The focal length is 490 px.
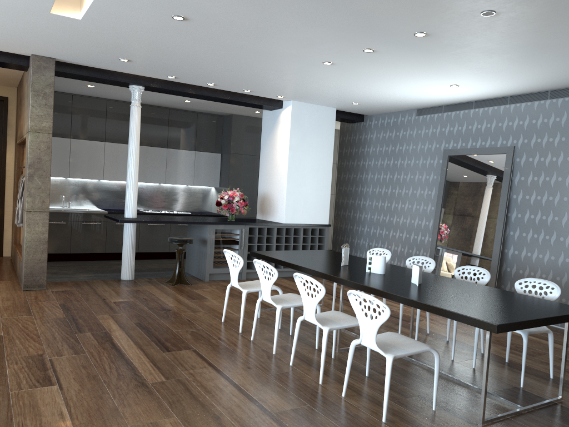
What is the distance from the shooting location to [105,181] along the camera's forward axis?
967 centimetres

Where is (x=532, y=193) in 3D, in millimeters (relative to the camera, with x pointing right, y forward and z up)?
(3270, 6495, 260)

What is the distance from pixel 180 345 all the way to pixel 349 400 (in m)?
1.75

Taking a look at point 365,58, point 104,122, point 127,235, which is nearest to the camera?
point 365,58

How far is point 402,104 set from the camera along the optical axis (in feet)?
26.1

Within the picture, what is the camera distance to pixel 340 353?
15.2 feet

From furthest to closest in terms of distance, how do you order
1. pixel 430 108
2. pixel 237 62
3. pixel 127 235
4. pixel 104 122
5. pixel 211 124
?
pixel 211 124 → pixel 104 122 → pixel 430 108 → pixel 127 235 → pixel 237 62

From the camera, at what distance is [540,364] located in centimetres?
469

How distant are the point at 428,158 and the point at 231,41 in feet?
13.8

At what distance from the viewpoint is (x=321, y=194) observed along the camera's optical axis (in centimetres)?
867

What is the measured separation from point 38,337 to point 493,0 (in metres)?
4.77

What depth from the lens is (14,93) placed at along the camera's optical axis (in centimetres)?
864

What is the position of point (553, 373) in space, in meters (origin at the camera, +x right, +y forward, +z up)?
(2.35, 4.31, -1.40)

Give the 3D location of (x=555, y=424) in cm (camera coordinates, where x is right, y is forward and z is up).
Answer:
(188, 341, -146)

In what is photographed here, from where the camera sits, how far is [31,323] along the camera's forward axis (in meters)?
4.95

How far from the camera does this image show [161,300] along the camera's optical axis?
6270mm

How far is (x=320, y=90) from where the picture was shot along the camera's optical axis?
287 inches

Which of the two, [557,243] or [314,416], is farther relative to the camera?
[557,243]

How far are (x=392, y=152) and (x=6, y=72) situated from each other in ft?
20.7

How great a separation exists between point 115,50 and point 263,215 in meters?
4.04

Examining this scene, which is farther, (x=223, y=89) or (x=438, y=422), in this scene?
(x=223, y=89)

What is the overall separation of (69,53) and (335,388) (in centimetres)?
500

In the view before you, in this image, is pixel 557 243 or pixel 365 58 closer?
pixel 365 58
